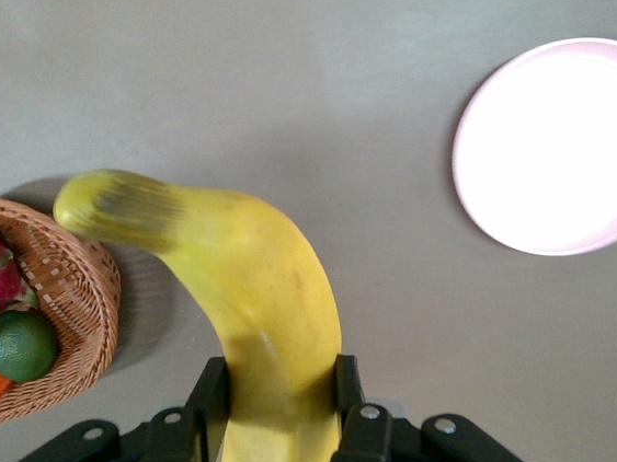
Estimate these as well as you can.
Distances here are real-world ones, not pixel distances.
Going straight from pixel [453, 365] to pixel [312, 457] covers 38.1 cm.
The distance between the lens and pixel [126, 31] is 41.8 cm.
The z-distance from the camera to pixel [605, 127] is 38.2 cm.
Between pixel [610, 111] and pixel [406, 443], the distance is 40.1 cm.
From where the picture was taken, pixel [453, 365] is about 48.6 cm away.
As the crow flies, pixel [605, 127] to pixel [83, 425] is 45.2 cm.
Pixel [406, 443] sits 11.0 cm from the camera.
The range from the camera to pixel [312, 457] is 15.0 cm.
